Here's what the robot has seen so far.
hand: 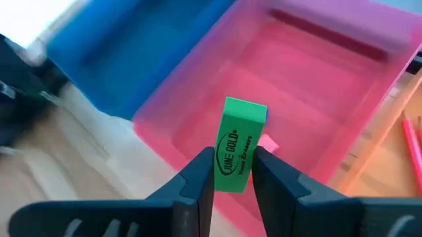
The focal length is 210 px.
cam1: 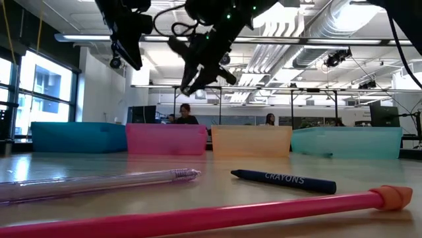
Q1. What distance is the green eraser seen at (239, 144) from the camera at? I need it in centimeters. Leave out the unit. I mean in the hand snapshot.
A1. 9.5

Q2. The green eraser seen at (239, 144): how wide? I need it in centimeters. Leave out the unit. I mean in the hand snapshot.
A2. 1.7

